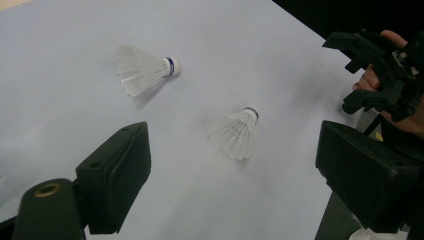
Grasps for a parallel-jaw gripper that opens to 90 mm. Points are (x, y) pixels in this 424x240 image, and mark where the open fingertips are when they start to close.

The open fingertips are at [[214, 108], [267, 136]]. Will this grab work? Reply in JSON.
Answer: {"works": true}

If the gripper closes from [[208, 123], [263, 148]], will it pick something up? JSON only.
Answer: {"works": false, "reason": "misses"}

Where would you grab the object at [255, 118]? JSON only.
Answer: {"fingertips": [[239, 142], [247, 102]]}

